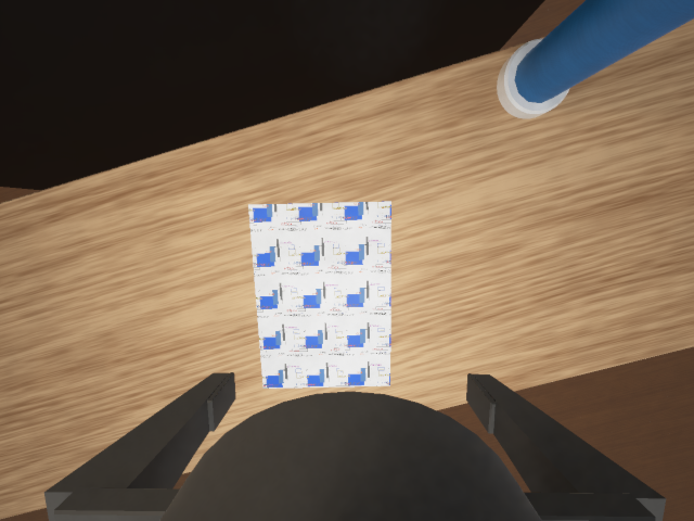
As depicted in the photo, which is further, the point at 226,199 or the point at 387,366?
the point at 387,366

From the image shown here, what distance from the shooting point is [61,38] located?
42.2 cm

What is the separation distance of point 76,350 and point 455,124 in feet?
2.228

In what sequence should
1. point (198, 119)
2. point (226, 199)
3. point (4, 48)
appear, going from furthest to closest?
point (198, 119) > point (4, 48) > point (226, 199)

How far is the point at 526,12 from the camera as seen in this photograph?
71.4cm

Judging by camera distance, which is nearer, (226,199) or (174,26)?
(226,199)

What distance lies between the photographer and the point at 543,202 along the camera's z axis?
1.267 feet

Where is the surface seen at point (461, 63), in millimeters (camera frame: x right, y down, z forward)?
(155, -267, 357)

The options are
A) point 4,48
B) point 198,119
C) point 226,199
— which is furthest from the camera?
point 198,119

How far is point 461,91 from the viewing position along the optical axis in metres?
0.362

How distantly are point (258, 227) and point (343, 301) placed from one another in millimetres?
170

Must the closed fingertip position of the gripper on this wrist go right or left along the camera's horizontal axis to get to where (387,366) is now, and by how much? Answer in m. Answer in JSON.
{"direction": "right", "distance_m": 0.065}

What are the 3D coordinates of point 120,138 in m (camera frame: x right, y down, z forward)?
(-0.658, -0.355, 0.765)

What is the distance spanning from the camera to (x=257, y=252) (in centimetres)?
39.8

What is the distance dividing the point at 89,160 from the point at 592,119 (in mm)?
1263

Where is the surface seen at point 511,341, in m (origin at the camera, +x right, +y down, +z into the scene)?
(0.263, 0.129, 0.421)

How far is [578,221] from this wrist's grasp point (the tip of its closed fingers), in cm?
45.0

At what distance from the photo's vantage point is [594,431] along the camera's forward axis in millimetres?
1370

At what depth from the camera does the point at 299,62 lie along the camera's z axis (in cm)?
65.2

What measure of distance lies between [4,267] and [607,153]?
91.0 centimetres

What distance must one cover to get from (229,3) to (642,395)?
222.5cm

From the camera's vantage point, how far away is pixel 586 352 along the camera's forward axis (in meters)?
0.424

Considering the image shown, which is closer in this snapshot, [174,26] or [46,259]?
[46,259]

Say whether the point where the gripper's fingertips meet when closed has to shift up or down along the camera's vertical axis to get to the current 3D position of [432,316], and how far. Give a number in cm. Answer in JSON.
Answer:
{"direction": "down", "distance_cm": 3.0}

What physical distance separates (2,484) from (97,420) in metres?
0.225

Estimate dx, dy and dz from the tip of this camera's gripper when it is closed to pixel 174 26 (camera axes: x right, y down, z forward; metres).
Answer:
(-0.303, -0.465, 0.335)

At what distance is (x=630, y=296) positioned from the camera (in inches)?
16.11
